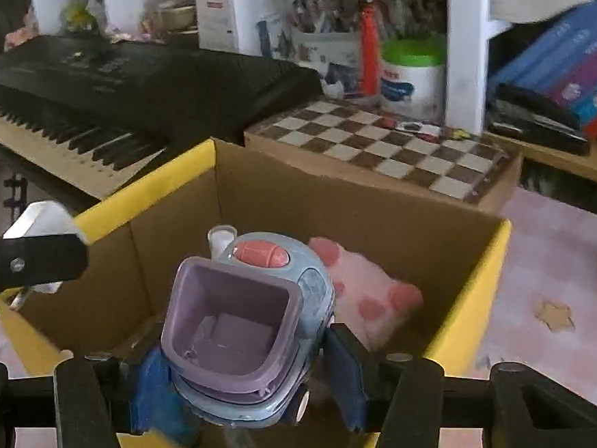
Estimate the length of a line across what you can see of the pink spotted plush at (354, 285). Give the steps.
Physical size ~ 7.8 cm
Endpoints: (309, 246), (401, 325)
Apparent size = sqrt((401 - 309)**2 + (325 - 246)**2) = 121 px
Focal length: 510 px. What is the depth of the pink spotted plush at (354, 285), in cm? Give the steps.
Distance = focal length * physical size / apparent size = 510 * 7.8 / 121 = 32.9 cm
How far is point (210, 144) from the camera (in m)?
0.402
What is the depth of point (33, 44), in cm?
117.0
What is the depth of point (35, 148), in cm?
72.3
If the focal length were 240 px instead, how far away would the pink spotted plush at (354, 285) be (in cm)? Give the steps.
Distance = focal length * physical size / apparent size = 240 * 7.8 / 121 = 15.5 cm
